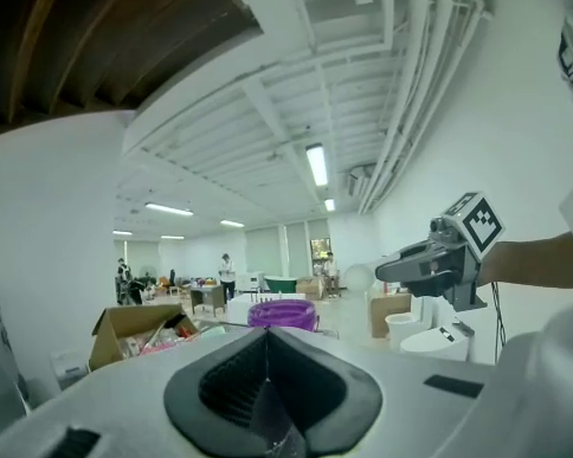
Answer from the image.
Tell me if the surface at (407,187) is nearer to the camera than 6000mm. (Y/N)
Y.
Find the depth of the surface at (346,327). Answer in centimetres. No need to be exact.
That's 283cm.
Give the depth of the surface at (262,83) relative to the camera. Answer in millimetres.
Estimated at 1343mm.
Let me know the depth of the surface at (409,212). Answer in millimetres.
2804mm.
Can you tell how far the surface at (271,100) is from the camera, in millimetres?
Maybe 1557mm.
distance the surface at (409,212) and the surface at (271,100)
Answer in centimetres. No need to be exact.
They're about 270cm apart.
